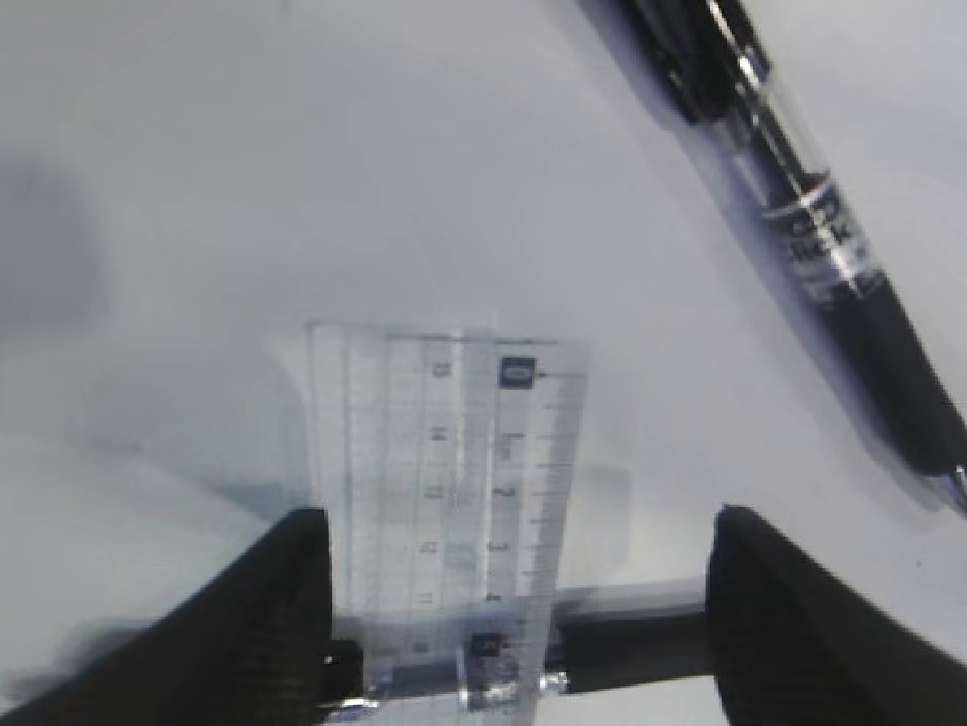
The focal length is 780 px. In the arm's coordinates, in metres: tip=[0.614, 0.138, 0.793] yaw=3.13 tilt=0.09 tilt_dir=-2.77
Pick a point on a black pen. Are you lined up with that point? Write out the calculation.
Black pen: pixel (635, 653)
Going straight down, the gripper lands at: (512, 503)
Offset right in the image ≈ 0.021 m
Offset up in the image ≈ -0.028 m
Image right, in the arm's axes = (cos(yaw), sin(yaw)) = (cos(3.13), sin(3.13)) = (-1.000, 0.012)
Image up, in the arm's axes = (-sin(yaw), cos(yaw)) = (-0.012, -1.000)
Move = offset right · image right + offset up · image up = 0.021 · (-1.000, 0.012) + (-0.028) · (-0.012, -1.000) = (-0.021, 0.028) m
Goal = tip + move = (0.614, 0.138) + (-0.021, 0.028) = (0.593, 0.166) m
Distance to move = √((-0.021)² + 0.028²) = 0.035 m
Lined up (within 0.02 m)? 0.035 ≥ 0.02, so no
